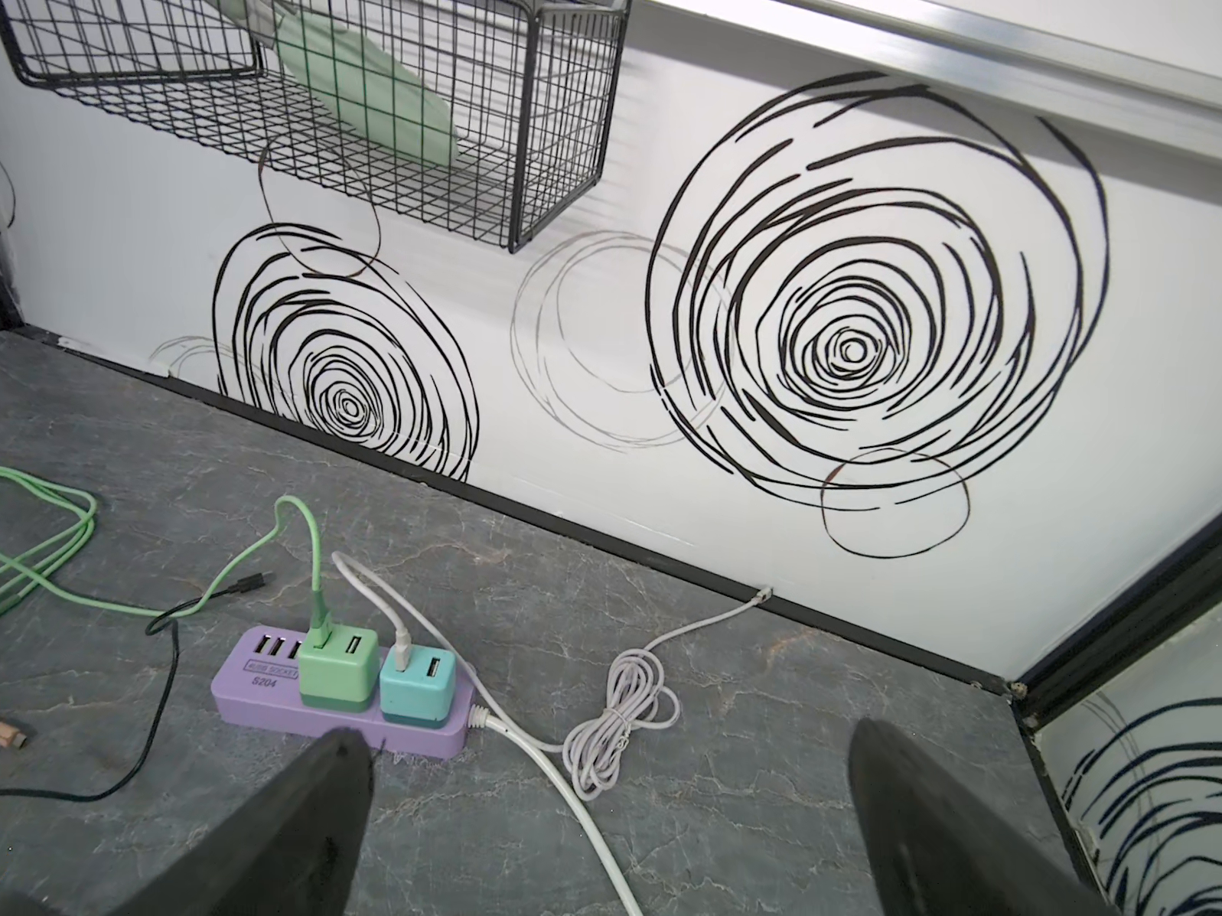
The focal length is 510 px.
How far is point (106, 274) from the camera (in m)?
0.564
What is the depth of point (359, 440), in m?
0.588
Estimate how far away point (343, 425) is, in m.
0.584
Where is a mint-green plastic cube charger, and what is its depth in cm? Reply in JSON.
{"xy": [418, 692], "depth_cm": 30.5}
